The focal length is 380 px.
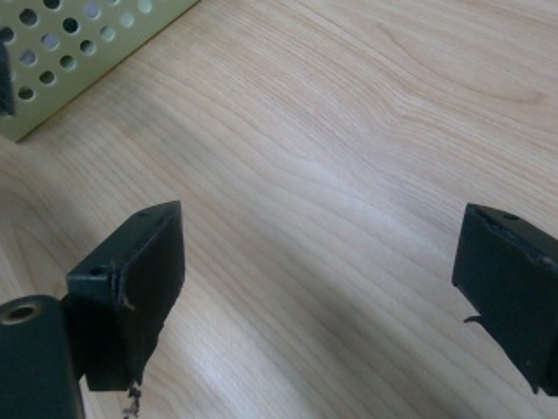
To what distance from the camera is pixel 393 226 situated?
16.7 centimetres

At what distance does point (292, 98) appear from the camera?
21.0 centimetres

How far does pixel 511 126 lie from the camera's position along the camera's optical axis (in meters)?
0.176

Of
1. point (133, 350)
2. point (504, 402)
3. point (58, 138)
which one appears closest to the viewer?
point (133, 350)

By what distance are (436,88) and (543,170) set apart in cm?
6.4

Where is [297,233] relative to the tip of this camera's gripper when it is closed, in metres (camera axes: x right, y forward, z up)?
(-0.001, 0.062, -0.004)

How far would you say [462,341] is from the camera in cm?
14.1

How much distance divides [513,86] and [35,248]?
0.257 meters

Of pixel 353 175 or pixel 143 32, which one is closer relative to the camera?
pixel 353 175

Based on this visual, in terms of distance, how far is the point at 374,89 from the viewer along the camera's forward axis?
7.93 inches

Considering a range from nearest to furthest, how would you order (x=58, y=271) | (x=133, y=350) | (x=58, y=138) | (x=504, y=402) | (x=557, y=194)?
(x=133, y=350)
(x=504, y=402)
(x=557, y=194)
(x=58, y=271)
(x=58, y=138)

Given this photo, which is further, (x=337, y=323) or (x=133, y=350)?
(x=337, y=323)

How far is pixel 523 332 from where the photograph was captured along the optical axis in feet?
0.244

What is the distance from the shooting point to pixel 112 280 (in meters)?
0.065

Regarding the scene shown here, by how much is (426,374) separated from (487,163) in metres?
0.096

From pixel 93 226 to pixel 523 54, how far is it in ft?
0.788

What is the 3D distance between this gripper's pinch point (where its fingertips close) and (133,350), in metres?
0.059

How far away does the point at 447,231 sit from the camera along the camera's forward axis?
0.161 meters

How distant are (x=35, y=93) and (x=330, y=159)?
0.180 meters

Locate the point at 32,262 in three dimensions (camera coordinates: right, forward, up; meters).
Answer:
(-0.127, 0.195, -0.027)

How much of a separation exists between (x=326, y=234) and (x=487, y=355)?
7.7 centimetres

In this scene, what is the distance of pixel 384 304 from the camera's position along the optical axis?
153mm

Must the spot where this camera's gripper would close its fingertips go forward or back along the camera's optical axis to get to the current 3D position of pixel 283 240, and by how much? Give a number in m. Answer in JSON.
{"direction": "forward", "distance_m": 0.062}

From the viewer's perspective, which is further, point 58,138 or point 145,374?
point 58,138

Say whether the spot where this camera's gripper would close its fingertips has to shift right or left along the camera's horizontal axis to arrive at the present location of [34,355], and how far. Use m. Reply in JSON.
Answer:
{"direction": "left", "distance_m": 0.044}

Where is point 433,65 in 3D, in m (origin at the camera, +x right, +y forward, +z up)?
(0.083, 0.201, 0.077)

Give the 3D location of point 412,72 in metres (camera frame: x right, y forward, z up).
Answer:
(0.072, 0.202, 0.073)
